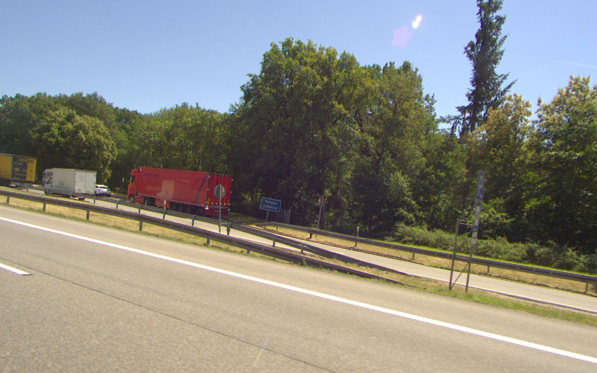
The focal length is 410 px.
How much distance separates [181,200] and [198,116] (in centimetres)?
1344

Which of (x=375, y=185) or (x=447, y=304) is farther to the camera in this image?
(x=375, y=185)

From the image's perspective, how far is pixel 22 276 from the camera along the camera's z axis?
657 centimetres

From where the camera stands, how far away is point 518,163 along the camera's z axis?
34.7m

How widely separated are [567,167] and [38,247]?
3400cm

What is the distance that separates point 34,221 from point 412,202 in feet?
95.5

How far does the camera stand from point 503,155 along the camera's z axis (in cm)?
3929

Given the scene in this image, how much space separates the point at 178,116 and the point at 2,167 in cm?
2261

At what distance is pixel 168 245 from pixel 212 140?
36190mm

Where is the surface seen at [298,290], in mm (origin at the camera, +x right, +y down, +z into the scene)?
(3, 2196, 8795)

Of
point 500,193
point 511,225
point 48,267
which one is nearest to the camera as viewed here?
point 48,267

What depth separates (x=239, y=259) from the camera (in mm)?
12396

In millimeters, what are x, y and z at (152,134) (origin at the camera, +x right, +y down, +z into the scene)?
(-19982, -6766, 57395)

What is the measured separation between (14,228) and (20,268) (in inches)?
292

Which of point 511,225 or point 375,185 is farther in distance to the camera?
point 375,185

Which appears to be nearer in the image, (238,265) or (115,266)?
(115,266)

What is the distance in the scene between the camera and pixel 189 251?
42.9 ft

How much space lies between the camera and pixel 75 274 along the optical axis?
7.27 m

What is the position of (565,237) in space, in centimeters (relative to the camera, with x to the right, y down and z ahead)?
(2016, 367, 2967)

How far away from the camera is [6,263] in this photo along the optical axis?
7437 mm

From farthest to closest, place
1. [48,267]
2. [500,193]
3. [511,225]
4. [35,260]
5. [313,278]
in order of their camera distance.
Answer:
[500,193]
[511,225]
[313,278]
[35,260]
[48,267]

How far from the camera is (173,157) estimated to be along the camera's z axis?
6419 centimetres

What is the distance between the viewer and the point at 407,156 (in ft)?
129
